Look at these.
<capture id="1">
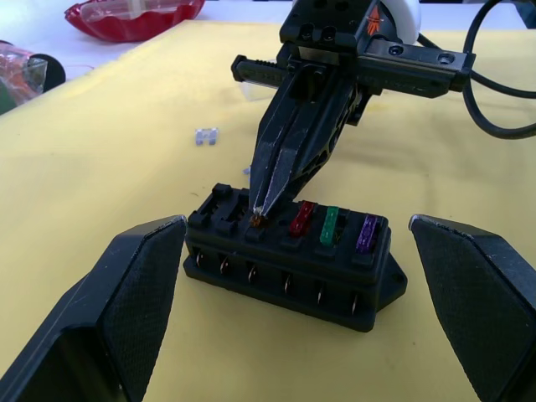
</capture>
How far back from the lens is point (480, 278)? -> Approx. 0.070 m
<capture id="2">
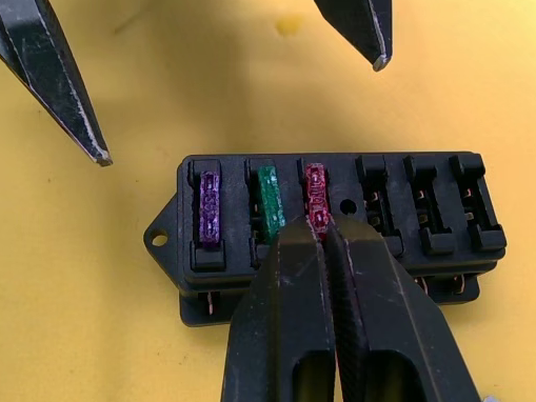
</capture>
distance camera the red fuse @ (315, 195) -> Approx. 0.112 m
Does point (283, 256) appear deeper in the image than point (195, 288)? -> No
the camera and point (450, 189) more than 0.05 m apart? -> Yes
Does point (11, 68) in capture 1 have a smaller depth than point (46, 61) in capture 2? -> No
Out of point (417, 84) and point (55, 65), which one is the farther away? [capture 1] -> Point (55, 65)
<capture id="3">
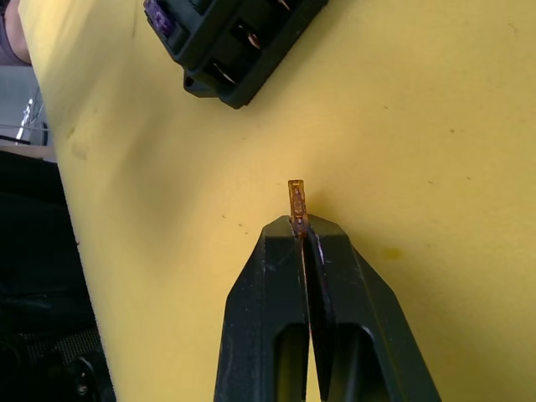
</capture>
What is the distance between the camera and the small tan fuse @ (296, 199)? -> Approx. 0.099 m
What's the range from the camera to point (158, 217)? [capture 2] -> Approx. 0.127 m
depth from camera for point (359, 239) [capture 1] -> Approx. 0.134 m
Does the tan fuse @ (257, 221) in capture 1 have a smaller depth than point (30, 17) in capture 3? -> Yes
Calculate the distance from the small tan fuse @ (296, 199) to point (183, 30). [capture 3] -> Approx. 0.067 m
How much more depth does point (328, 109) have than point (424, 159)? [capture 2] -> Approx. 0.039 m
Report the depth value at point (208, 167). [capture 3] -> Approx. 0.138 m
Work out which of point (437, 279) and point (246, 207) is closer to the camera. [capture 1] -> Point (437, 279)
